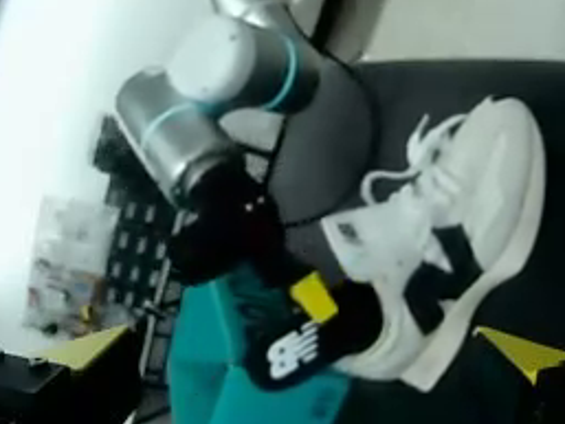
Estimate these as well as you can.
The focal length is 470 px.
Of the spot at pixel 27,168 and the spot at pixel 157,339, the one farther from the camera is the spot at pixel 157,339.
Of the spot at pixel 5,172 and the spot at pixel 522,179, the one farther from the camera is the spot at pixel 5,172.
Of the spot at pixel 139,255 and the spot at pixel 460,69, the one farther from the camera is the spot at pixel 139,255.
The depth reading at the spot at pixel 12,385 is 0.2 ft.
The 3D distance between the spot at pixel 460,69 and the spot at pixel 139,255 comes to 9.3 ft.
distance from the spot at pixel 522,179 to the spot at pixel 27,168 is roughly 11.0 ft
